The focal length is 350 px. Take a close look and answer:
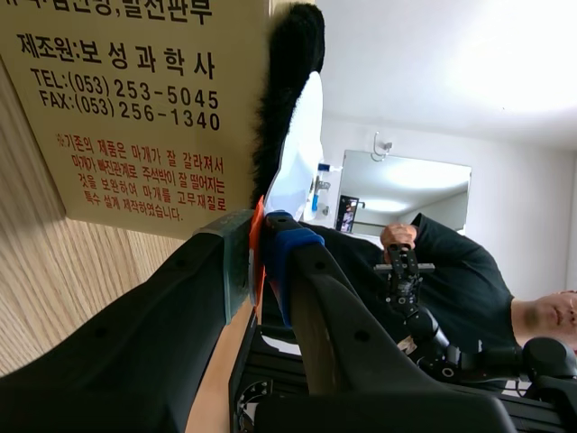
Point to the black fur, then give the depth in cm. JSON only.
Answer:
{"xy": [288, 81], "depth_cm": 11.7}

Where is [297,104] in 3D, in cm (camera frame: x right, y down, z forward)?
(0.1, -3.8, 12.2)

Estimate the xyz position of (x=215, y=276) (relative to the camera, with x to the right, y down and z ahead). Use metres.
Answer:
(-0.021, 0.016, 0.093)

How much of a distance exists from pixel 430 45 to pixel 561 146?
1.337m

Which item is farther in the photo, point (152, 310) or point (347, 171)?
point (347, 171)

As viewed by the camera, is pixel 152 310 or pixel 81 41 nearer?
pixel 152 310

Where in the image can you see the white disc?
(297, 153)

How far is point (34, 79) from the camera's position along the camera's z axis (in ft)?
0.433

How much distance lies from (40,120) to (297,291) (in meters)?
0.130

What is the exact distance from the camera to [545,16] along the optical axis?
4.117ft

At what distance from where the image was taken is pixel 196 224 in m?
0.156

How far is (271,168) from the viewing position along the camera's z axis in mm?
132

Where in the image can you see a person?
(451, 271)

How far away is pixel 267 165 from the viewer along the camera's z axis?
131 mm

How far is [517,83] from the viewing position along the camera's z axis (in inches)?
65.72

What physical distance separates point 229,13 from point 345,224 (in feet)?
8.349

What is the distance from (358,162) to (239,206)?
248.7cm

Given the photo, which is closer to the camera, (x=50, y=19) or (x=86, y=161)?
(x=50, y=19)

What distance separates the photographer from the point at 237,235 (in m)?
0.107

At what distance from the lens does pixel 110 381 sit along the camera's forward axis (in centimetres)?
5.5
